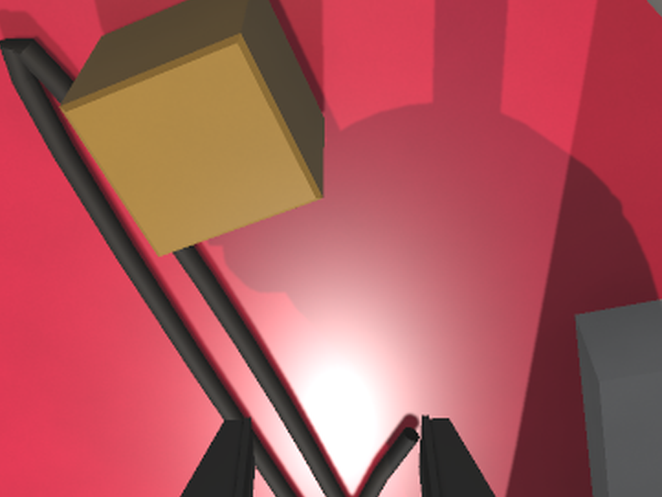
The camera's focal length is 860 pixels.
the block at 200,118 compared to point 631,320, nearer ... the block at 200,118
point 239,331 depth (from camera) ... 9.3 inches
far object point 384,13 vs point 277,409 ... point 277,409
camera depth of point 507,408 ... 10.3 inches
depth at point 239,233 ... 8.8 inches
point 285,259 camera depth ... 9.0 inches
